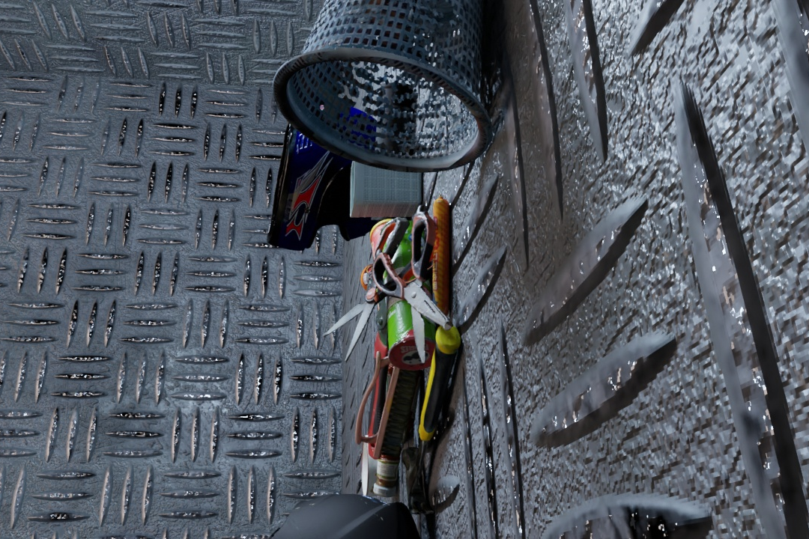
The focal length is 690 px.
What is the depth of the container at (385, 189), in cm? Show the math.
Edges: (349, 190), (422, 189)
Real size across the line of sight ≈ 11.9 cm
Size in the image = √((422 − 349)² + (190 − 189)²) = 73 px
Distance from the camera = focal length × real size ÷ size in the image = 690 × 11.9 ÷ 73 = 112.5 cm
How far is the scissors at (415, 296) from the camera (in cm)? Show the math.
Edges: (422, 212), (416, 363)
Real size across the line of sight ≈ 19.1 cm
Size in the image = √((422 − 416)² + (363 − 212)²) = 151 px
Distance from the camera = focal length × real size ÷ size in the image = 690 × 19.1 ÷ 151 = 87.3 cm
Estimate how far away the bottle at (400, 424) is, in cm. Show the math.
Edges: (407, 370), (379, 495)
Real size across the line of sight ≈ 19.7 cm
Size in the image = √((407 − 379)² + (495 − 370)²) = 128 px
Distance from the camera = focal length × real size ÷ size in the image = 690 × 19.7 ÷ 128 = 106.2 cm
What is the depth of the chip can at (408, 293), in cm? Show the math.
Edges: (397, 217), (420, 369)
Real size across the line of sight ≈ 22.1 cm
Size in the image = √((420 − 397)² + (369 − 217)²) = 154 px
Distance from the camera = focal length × real size ÷ size in the image = 690 × 22.1 ÷ 154 = 99.0 cm
